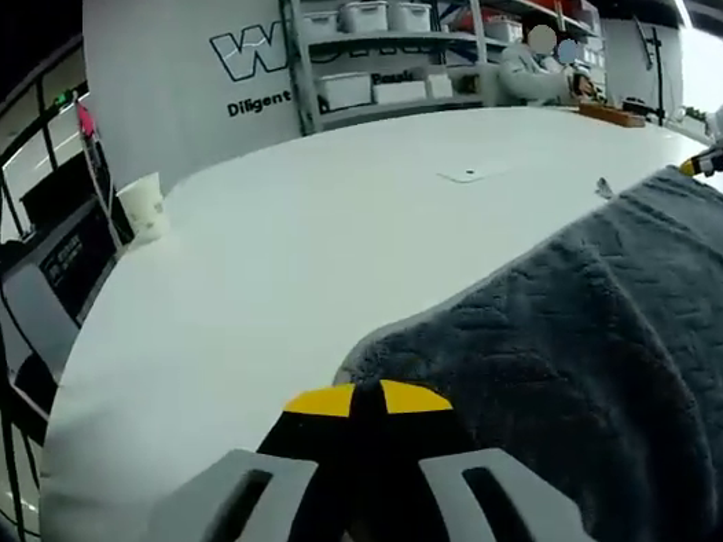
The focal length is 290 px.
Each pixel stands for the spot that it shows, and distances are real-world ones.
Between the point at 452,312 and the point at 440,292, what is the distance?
2.6 cm

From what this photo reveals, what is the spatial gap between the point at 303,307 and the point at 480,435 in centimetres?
13.0

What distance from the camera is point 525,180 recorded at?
29.4 cm

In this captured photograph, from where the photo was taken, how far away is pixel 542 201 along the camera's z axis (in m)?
0.248

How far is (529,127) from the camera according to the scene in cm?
56.5

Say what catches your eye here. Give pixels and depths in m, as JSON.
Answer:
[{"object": "white cup", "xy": [140, 205], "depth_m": 0.303}, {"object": "dark grey towel", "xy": [605, 325], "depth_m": 0.111}, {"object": "white table", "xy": [303, 242], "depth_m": 0.252}, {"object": "seated person", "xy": [536, 70], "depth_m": 1.037}]

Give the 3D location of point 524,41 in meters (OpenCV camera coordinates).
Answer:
(0.913, -1.256, 1.043)

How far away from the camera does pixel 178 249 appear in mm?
293

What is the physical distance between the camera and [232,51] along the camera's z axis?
1.675 meters

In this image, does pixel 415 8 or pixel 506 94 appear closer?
pixel 506 94

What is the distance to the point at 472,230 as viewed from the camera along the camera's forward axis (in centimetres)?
22.5

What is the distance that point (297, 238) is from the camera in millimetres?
261

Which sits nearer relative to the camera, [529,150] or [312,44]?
[529,150]

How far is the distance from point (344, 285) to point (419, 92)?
8.114 feet

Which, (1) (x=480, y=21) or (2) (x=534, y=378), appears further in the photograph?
(1) (x=480, y=21)

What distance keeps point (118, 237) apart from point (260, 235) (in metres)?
2.340

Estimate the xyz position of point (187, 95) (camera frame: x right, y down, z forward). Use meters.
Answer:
(-1.387, -1.361, 1.683)

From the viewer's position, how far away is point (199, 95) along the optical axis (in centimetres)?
174.0
